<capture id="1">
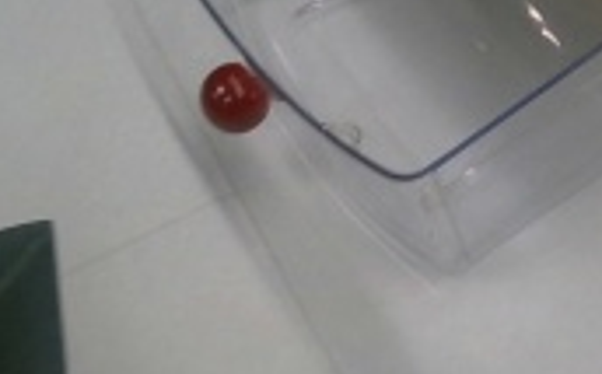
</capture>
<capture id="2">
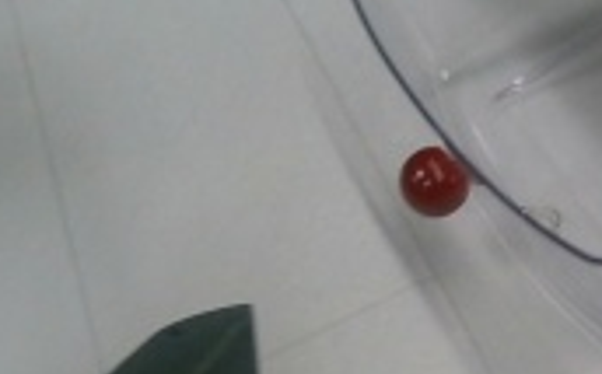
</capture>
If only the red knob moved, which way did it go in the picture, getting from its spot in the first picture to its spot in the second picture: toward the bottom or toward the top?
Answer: Toward the bottom.
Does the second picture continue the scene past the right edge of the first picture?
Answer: No.
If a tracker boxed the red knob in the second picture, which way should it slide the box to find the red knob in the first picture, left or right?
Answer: Left.
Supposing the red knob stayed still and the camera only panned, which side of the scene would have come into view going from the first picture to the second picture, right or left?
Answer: Left.
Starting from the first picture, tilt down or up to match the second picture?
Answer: Up.
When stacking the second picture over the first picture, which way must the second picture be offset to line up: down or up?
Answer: Up.
